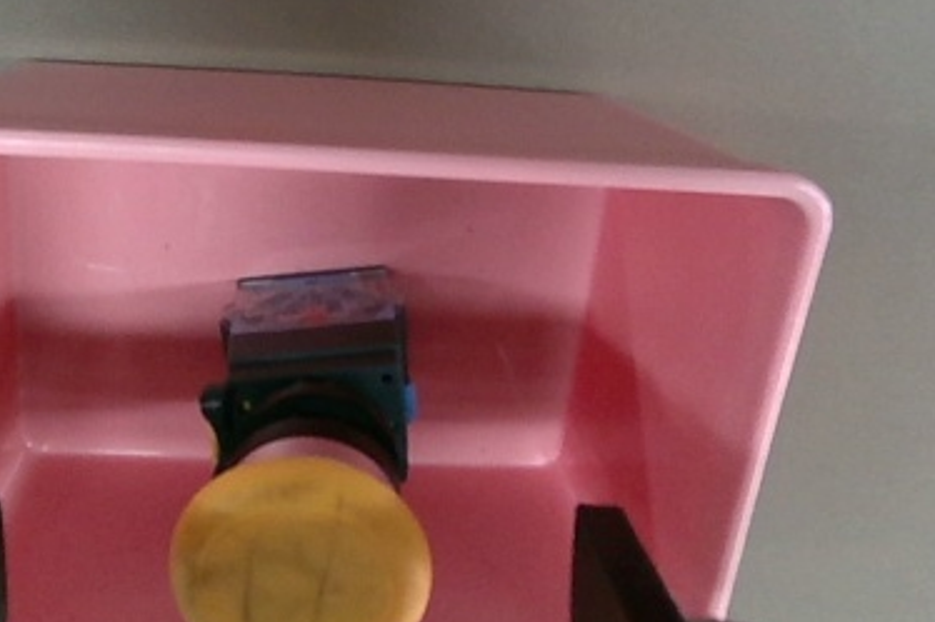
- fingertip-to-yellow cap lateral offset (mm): 2 to the right
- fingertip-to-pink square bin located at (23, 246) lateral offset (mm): 60 to the left
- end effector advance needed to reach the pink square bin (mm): 46
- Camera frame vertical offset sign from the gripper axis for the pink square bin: up
